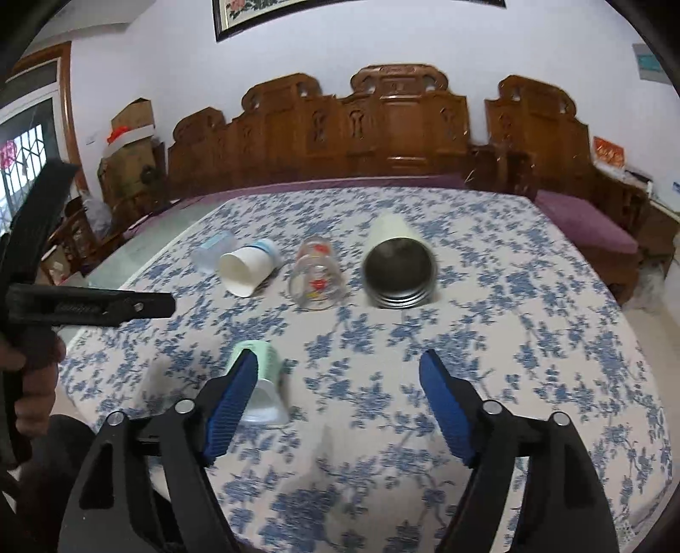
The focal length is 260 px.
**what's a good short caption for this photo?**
gripper over cups on a floral tablecloth

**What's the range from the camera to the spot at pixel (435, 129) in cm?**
approx. 110.5 cm

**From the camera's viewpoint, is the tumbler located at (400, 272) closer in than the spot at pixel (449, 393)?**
nope

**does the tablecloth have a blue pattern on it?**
yes, it has a blue floral pattern.

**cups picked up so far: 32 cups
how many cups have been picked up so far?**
32 cups

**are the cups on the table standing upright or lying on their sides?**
lying on their sides

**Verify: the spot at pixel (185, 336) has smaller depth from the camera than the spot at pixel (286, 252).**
yep

